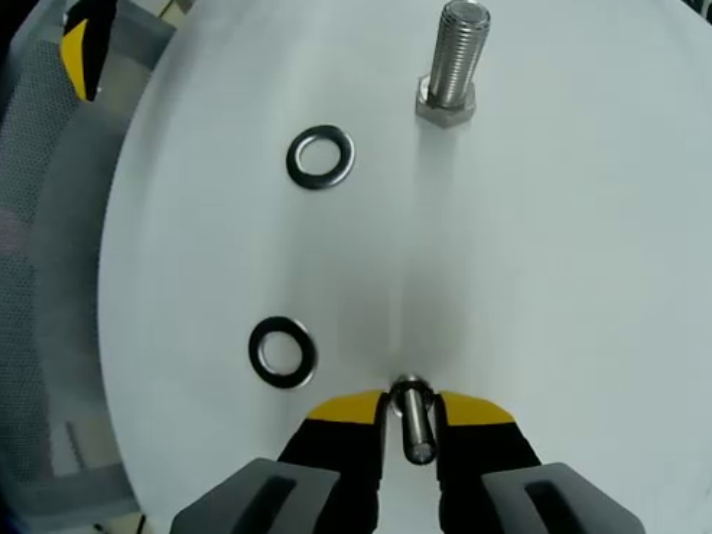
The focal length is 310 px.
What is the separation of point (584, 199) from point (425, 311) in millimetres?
107

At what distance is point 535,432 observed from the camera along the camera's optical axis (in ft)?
0.403

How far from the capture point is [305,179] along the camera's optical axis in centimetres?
14.6

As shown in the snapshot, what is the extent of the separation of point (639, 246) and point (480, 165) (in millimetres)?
111

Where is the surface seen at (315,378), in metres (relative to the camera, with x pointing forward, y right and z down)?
(0.140, -0.020, 0.053)

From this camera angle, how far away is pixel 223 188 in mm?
155

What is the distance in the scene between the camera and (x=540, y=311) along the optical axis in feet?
0.421

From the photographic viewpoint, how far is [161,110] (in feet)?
0.559

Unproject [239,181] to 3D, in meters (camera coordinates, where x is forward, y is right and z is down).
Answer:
(0.154, -0.065, -0.046)

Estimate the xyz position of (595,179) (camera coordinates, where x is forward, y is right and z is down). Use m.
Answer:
(0.128, 0.133, -0.050)

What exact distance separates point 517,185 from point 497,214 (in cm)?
2.0

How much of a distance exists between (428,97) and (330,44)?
81 mm

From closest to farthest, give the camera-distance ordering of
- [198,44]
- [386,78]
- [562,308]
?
[562,308] < [386,78] < [198,44]

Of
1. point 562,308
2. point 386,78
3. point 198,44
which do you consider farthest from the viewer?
point 198,44

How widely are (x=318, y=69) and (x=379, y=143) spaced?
0.066 m

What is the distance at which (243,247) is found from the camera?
0.150m

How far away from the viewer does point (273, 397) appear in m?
0.142

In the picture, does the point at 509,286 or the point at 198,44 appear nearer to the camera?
the point at 509,286

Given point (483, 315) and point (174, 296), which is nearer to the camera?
point (483, 315)

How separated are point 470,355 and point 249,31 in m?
0.257

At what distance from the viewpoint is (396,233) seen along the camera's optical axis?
0.140 metres

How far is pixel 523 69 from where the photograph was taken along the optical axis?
0.139 m

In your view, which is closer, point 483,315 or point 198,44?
point 483,315
